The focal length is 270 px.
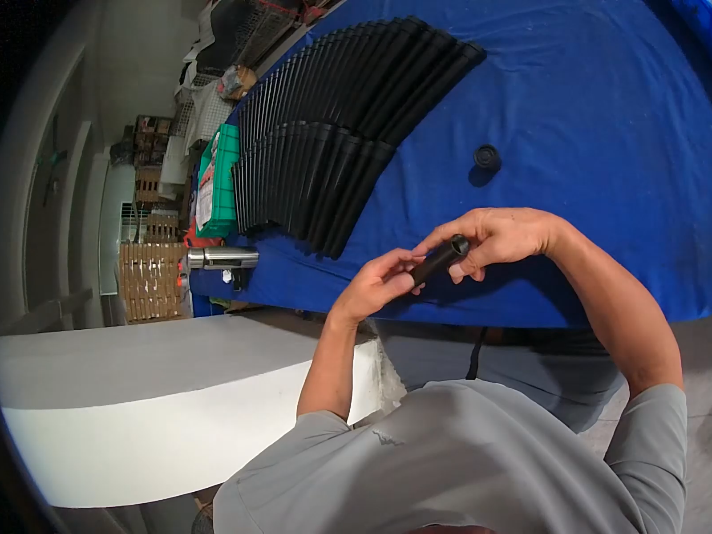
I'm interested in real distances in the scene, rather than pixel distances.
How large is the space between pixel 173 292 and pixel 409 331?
4218 millimetres

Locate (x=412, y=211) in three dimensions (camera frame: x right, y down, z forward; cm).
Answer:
(9.2, -9.2, 43.7)

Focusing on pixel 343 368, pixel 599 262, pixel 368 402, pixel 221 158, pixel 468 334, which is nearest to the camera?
pixel 599 262

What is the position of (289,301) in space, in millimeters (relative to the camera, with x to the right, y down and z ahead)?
(-178, 90, 702)

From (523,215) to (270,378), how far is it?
0.902m

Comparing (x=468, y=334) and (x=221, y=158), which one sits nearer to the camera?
(x=468, y=334)

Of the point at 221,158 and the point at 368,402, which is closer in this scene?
the point at 221,158

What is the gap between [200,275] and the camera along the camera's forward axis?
146.9 cm

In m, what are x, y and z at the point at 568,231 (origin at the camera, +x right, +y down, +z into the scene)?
(0.217, -0.039, 0.218)

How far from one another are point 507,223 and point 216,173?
3.052ft

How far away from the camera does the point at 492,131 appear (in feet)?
1.077

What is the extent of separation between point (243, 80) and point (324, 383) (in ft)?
11.229

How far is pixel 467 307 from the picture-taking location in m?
0.378

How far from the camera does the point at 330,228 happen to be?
550 mm

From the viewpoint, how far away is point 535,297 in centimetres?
29.7

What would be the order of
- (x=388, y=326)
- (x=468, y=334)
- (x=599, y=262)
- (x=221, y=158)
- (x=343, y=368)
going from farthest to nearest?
(x=221, y=158) > (x=388, y=326) > (x=468, y=334) > (x=343, y=368) > (x=599, y=262)

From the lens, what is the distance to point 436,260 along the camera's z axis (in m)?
0.346

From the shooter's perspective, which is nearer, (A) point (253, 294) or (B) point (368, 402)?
(A) point (253, 294)

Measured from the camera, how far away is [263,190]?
2.266 feet

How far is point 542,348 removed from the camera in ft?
1.225

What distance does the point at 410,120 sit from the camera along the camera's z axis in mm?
421

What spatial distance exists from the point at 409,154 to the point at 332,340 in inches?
13.00

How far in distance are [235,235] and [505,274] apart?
3.411ft
